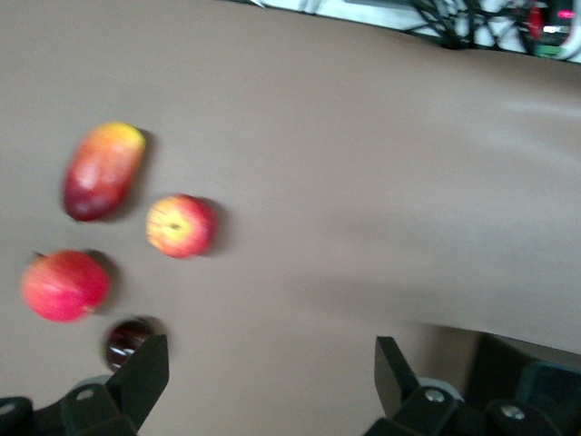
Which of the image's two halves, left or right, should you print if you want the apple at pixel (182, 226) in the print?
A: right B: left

B

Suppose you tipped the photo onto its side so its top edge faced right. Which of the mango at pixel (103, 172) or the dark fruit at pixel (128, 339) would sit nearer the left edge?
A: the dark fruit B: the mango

A

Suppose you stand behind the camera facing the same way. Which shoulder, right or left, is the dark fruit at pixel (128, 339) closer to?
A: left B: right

A

